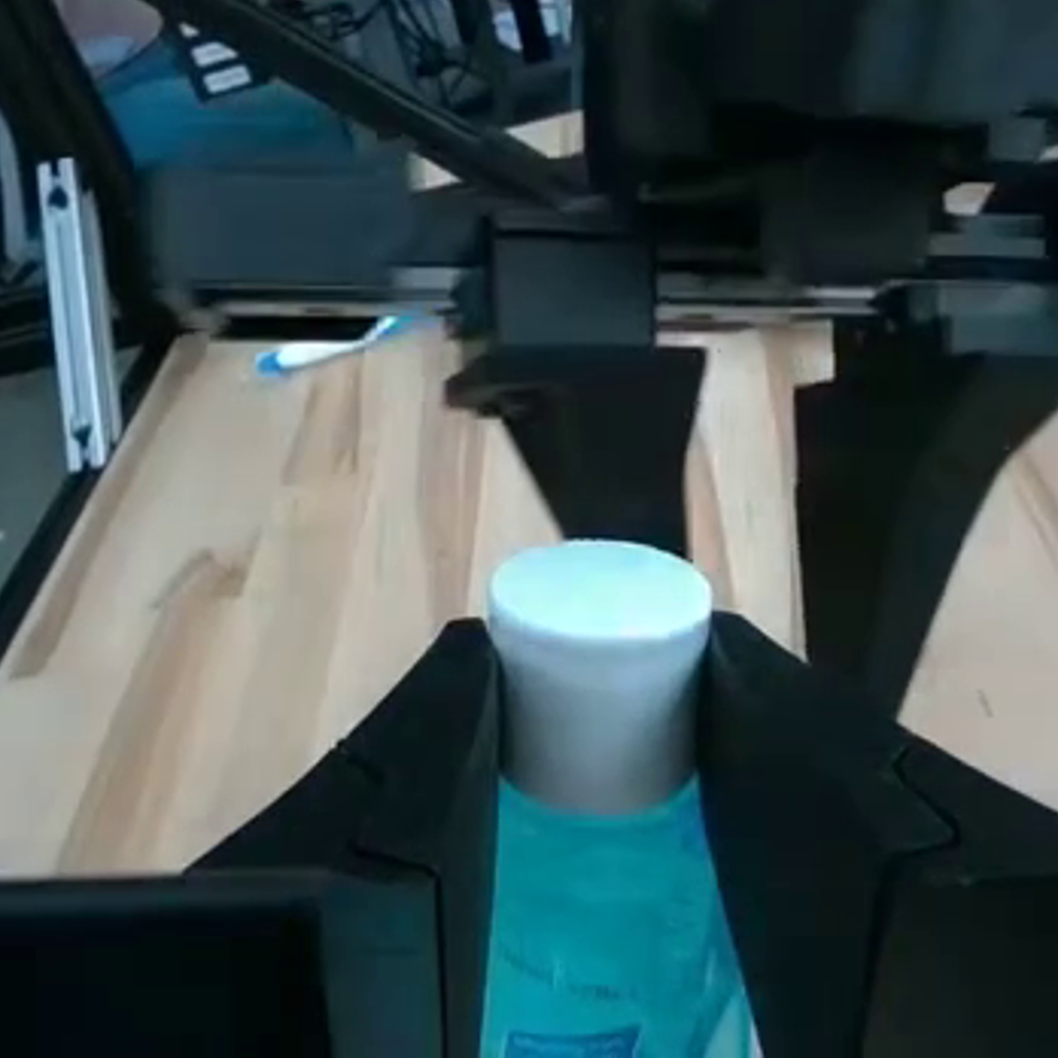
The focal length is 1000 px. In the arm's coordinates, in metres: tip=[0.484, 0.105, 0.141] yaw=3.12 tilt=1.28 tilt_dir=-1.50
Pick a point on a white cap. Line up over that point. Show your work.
White cap: at (600, 603)
Going straight down, the gripper lands at: (613, 673)
Error right in the image ≈ 0.002 m
Error up in the image ≈ -0.005 m (measured in the arm's xy plane; from this camera angle, the point appears above the landing spot)
Image right, in the arm's axes = (cos(yaw), sin(yaw)) = (cos(3.12), sin(3.12)) = (-1.000, 0.022)
Image up, in the arm's axes = (-sin(yaw), cos(yaw)) = (-0.022, -1.000)
Move = error right × image right + error up × image up = 0.002 × (-1.000, 0.022) + (-0.005) × (-0.022, -1.000) = (-0.002, 0.005) m
Goal = tip + move = (0.484, 0.105) + (-0.002, 0.005) = (0.482, 0.110) m
Length of the move = √((-0.002)² + 0.005²) = 0.005 m
Lined up already (within 0.02 m)? 0.005 < 0.02, so yes
